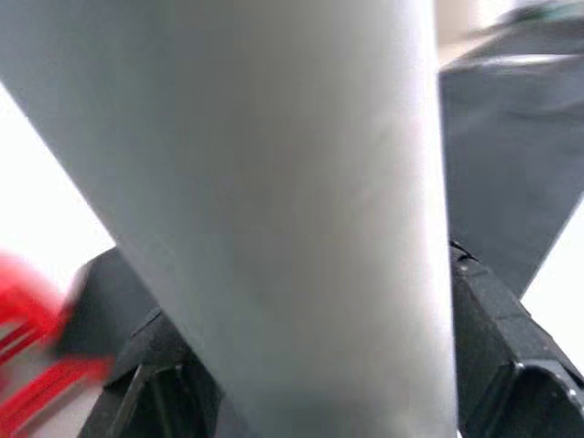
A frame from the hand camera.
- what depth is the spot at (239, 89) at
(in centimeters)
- Approximately 4 cm.
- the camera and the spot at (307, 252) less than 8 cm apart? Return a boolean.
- true
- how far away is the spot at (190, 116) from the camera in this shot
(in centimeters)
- Estimated at 4 cm.
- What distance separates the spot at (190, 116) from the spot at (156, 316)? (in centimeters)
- That's roughly 5 cm.
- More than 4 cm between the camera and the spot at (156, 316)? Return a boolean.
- true
